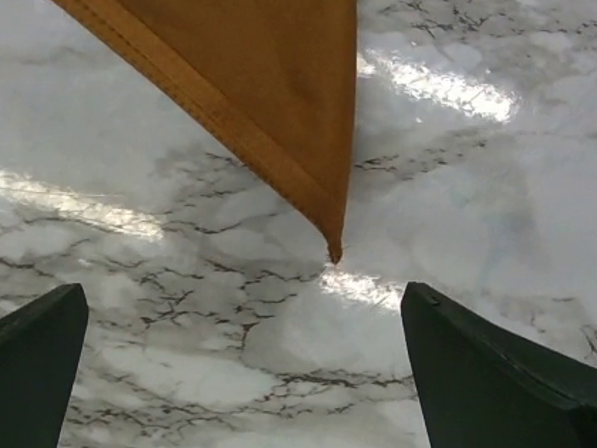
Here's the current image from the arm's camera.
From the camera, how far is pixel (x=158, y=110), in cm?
~20.3 cm.
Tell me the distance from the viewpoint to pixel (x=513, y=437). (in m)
~0.085 m.
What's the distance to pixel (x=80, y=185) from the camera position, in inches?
~8.3 in.
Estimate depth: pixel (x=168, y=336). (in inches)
~9.1 in.
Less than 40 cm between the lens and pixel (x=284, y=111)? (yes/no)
Yes.
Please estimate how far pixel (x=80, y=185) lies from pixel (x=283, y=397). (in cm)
~12.3 cm.
